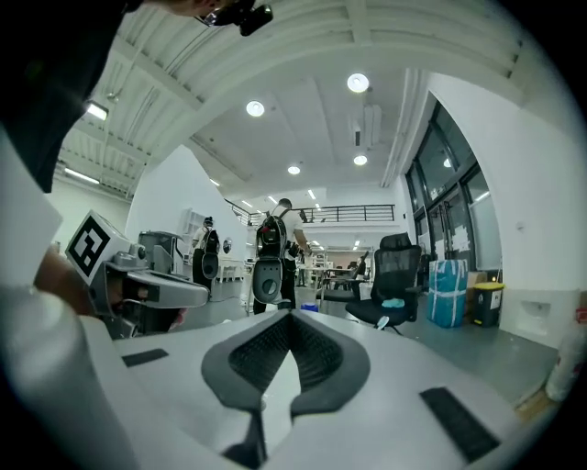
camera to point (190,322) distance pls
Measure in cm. 119.0 centimetres
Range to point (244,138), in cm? 452.9 centimetres
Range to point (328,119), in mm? 3618 millimetres
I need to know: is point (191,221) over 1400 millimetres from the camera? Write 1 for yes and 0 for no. 1
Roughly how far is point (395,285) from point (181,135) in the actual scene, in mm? 3117 millimetres
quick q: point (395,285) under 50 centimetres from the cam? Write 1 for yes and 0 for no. 0
